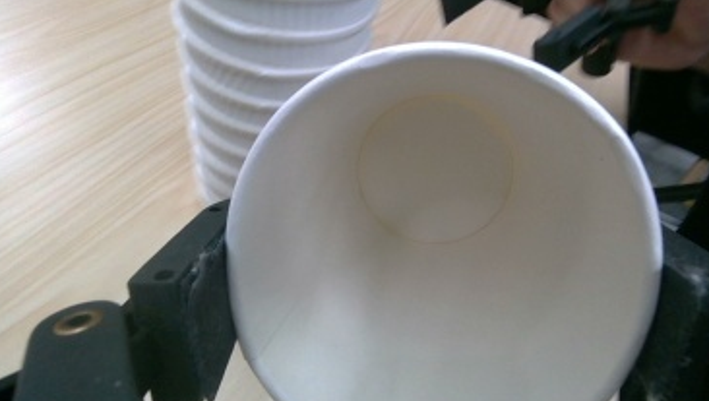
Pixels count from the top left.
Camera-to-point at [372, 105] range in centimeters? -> 9.7
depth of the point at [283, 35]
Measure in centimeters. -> 14.1
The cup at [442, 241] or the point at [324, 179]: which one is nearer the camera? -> point at [324, 179]
